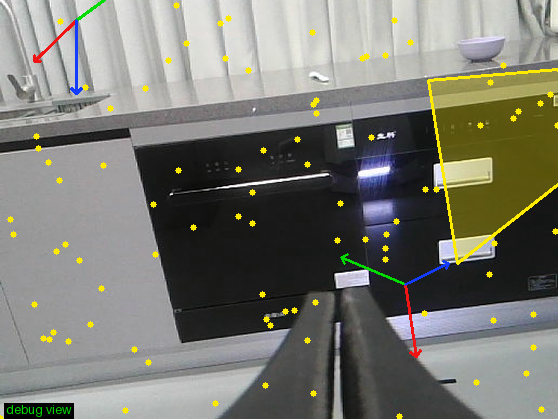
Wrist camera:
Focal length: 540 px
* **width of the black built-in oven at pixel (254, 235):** 1.9 feet
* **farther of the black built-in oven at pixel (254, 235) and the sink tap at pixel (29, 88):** The sink tap
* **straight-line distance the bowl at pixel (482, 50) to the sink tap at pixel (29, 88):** 4.8 feet
